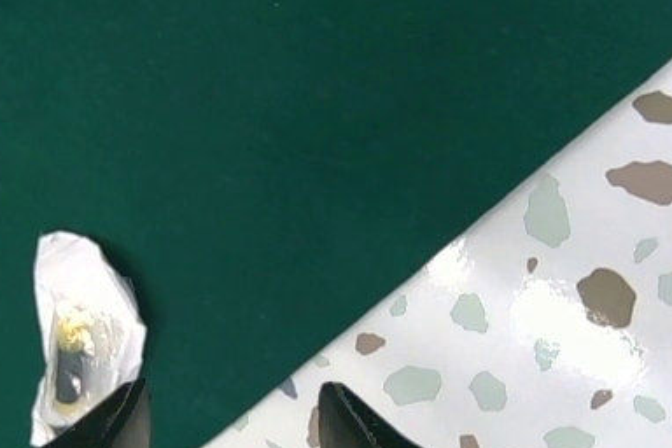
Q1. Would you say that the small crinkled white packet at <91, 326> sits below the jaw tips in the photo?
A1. no

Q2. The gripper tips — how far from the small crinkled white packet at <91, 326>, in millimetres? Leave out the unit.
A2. 140

